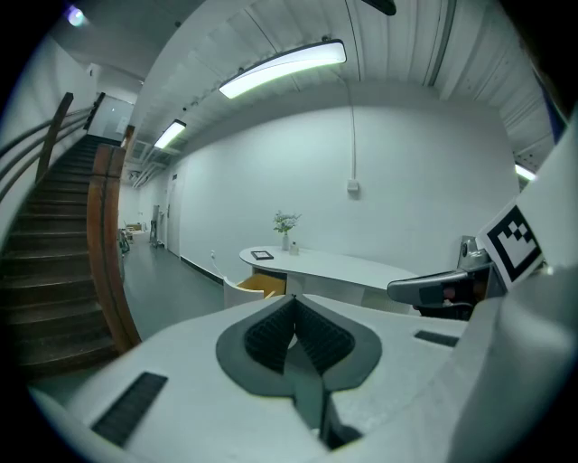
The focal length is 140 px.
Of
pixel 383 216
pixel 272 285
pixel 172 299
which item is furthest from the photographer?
pixel 172 299

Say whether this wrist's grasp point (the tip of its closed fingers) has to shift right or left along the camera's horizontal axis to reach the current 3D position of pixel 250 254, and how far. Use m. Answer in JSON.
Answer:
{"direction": "left", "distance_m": 0.281}

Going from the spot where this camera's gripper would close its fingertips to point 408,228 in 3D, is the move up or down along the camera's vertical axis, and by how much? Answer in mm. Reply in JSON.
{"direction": "up", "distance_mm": 67}

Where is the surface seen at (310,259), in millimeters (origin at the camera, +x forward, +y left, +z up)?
(894, -123, -194)

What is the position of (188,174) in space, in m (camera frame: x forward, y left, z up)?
(2.056, 1.913, 1.020)

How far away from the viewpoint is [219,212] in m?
1.650

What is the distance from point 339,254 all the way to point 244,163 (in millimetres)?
1451

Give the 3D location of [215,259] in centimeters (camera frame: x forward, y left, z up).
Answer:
(171.7, 105.9, -41.4)

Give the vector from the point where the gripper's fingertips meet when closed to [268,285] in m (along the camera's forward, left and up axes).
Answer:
(0.734, 0.159, -0.307)

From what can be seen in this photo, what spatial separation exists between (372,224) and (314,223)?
1.569 ft

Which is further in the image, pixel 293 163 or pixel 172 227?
pixel 172 227

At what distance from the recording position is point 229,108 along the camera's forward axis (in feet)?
4.887

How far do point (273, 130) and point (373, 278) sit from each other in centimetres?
167.4

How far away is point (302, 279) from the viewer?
80.7 centimetres

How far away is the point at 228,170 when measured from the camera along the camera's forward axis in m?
1.592

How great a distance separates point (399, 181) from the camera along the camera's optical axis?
89.2cm

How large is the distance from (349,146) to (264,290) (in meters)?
1.354

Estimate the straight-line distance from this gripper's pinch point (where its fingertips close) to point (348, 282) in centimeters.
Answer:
56.6

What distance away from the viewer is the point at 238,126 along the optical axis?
61.20 inches

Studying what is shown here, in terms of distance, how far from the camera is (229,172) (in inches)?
62.38

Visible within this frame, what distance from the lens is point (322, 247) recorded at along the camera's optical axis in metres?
1.147

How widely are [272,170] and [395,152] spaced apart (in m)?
1.159

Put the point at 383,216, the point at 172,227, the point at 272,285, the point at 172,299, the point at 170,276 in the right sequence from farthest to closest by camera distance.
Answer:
the point at 172,227 → the point at 170,276 → the point at 172,299 → the point at 383,216 → the point at 272,285

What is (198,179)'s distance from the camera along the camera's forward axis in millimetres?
1894

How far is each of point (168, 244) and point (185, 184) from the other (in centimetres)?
150.1

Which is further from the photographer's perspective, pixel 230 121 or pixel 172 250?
pixel 172 250

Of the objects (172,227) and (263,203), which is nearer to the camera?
(263,203)
